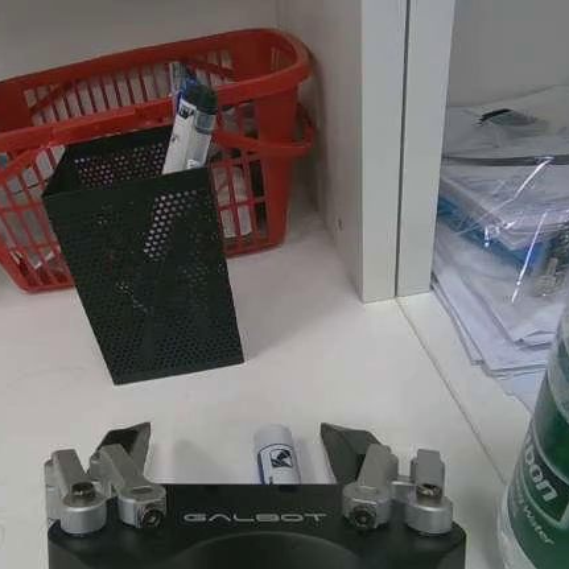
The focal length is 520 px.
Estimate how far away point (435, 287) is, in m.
0.292
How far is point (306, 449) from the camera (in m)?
0.226
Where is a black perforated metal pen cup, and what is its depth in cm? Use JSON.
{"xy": [136, 230], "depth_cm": 22.6}
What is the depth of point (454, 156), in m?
0.314
